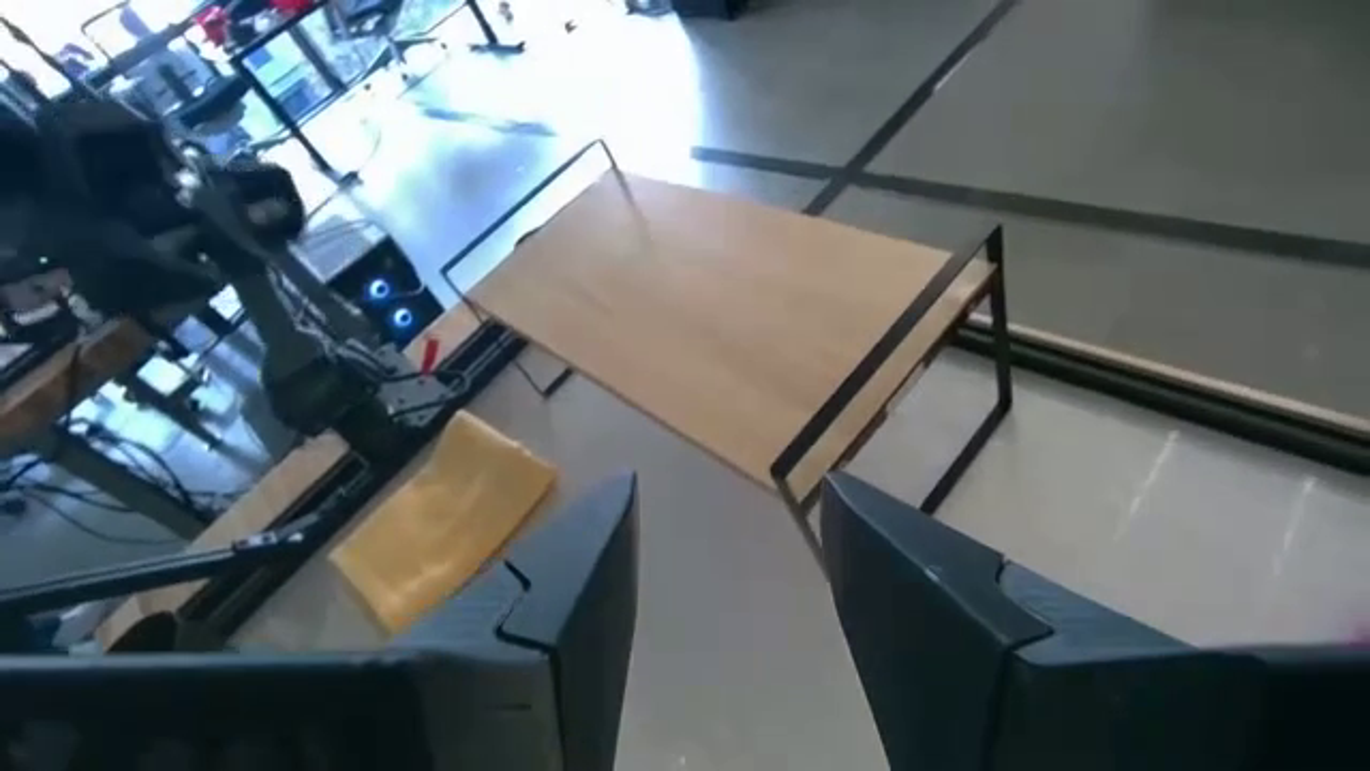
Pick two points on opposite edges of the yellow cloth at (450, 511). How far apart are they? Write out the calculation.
True span ≈ 18.4 cm
Edge pixels: (369, 602), (514, 441)
Span in pixels = sqrt((514 - 369)^2 + (602 - 441)^2) = 217 px
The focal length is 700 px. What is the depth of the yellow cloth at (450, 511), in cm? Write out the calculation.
Distance from the camera = focal length * true span / span in pixels = 700 * 18.4 / 217 = 59.4 cm
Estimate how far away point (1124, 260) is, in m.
1.677
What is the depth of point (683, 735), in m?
0.462
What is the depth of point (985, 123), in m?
2.233
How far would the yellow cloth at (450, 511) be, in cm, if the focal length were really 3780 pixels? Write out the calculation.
Distance from the camera = focal length * true span / span in pixels = 3780 * 18.4 / 217 = 320.5 cm
